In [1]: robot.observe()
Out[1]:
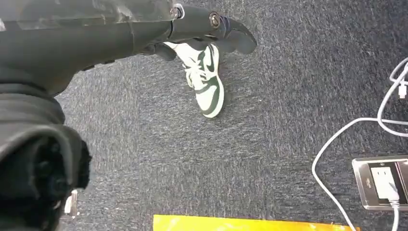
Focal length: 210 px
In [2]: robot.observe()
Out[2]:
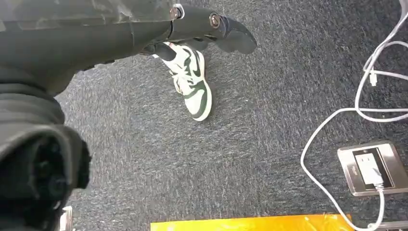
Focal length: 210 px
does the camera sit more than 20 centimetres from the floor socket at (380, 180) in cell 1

yep

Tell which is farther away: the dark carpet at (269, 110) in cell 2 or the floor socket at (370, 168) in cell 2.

the dark carpet

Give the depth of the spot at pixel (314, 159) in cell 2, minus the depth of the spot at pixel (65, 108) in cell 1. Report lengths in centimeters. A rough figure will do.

-56 centimetres

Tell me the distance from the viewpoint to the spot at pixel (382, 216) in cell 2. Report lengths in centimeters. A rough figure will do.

around 39 centimetres

